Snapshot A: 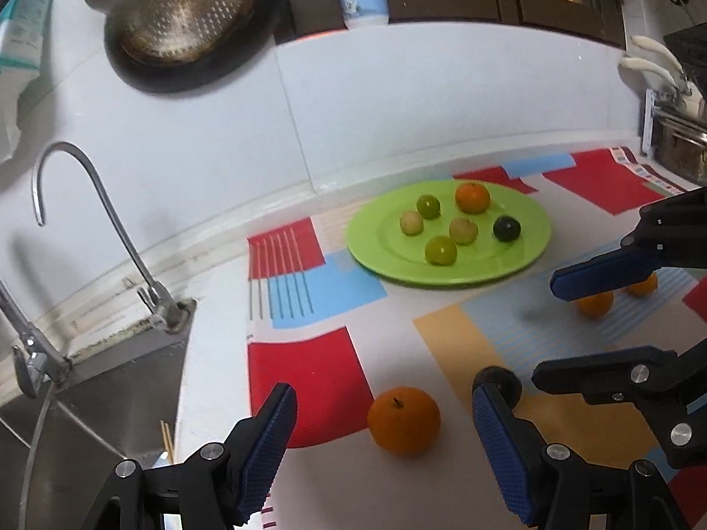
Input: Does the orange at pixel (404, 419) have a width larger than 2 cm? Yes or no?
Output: Yes.
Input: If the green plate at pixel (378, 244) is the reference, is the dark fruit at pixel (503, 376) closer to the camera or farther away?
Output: Closer.
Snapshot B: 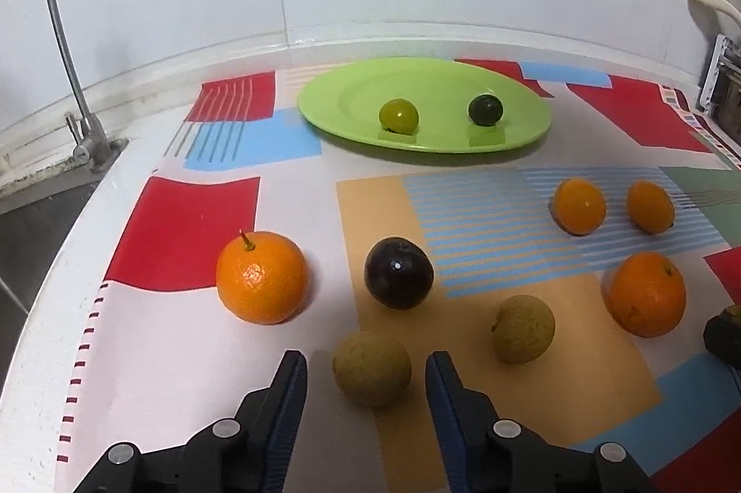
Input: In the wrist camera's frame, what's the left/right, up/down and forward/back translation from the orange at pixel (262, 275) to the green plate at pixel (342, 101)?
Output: 1.8 cm to the right / 14.8 cm up / 15.9 cm forward.
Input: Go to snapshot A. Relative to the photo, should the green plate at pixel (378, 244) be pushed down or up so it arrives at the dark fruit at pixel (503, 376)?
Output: Down.
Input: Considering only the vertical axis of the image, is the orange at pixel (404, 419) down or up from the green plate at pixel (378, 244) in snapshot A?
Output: Down.
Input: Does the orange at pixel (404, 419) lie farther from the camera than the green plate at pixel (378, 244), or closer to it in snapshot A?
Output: Closer.
